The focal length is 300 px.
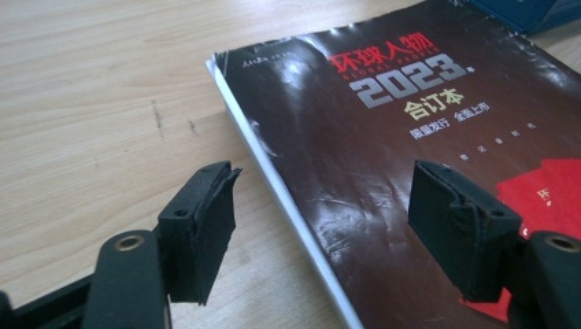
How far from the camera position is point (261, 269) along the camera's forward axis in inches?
6.15

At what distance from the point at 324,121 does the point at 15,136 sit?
0.208 metres

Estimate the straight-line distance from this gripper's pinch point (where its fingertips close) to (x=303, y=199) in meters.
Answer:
0.029

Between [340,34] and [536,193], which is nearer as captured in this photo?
[536,193]

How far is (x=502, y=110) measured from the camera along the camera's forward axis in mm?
175

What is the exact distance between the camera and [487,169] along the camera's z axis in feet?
0.501

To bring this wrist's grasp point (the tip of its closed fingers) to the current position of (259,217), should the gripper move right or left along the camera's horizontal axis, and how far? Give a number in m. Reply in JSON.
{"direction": "left", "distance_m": 0.028}

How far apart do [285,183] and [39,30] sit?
29.0cm

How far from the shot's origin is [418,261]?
0.116 metres

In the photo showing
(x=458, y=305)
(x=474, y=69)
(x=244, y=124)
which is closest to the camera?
(x=458, y=305)

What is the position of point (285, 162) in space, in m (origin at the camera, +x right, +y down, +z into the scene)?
(-0.003, -0.001, 0.151)

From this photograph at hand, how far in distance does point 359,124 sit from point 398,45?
80mm

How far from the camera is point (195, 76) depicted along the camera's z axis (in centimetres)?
24.0

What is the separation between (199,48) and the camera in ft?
0.855

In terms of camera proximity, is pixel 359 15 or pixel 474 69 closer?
pixel 474 69

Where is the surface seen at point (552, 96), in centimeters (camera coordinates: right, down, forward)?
(16.1, -4.2, 18.1)

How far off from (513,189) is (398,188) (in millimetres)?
60

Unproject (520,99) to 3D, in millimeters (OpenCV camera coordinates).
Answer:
(140, -40, 180)

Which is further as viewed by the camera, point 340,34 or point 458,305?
point 340,34

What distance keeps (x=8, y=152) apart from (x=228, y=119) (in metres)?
0.143

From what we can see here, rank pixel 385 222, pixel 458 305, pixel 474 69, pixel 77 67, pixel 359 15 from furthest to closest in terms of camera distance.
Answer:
pixel 359 15, pixel 77 67, pixel 474 69, pixel 385 222, pixel 458 305

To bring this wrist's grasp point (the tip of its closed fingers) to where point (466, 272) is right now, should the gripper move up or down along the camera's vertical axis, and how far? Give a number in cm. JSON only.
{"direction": "down", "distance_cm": 1.9}

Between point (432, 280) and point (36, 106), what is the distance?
0.904 feet

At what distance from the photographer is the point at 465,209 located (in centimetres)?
7.1

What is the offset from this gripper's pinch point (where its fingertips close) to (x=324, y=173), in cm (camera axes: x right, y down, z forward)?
(0.7, -0.3, 3.6)

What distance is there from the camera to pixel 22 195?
0.176m

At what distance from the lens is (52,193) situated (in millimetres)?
177
